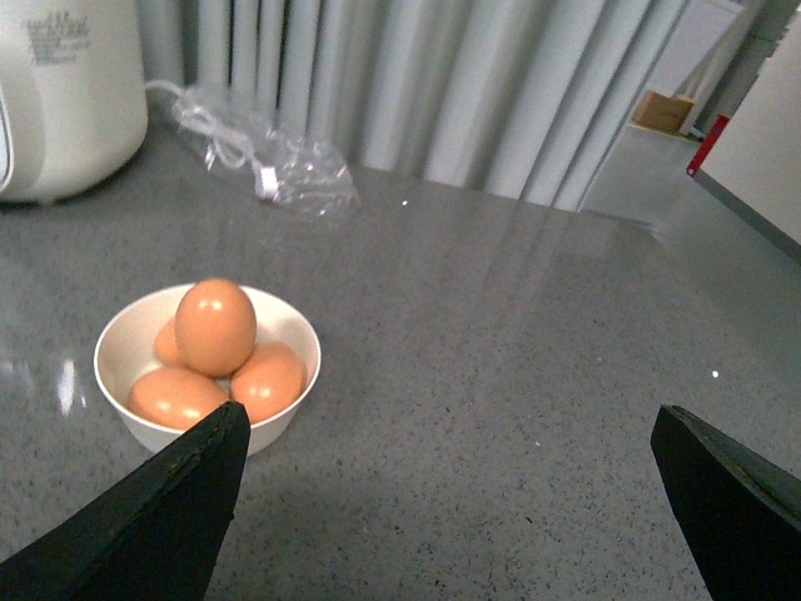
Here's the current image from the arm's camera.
<question>Estimate how far the bowl located at x=123, y=351 sits to the left or right of the gripper tips.</question>
<answer>16.5 centimetres left.</answer>
<question>For alignment with the smooth orange-brown egg located at x=173, y=397, is a rightward move of the end effector required?</question>
<answer>No.</answer>
<question>Along the approach vector, what's the offset from the TCP to the smooth orange-brown egg located at x=173, y=397?</question>
<answer>11.9 centimetres or so.</answer>
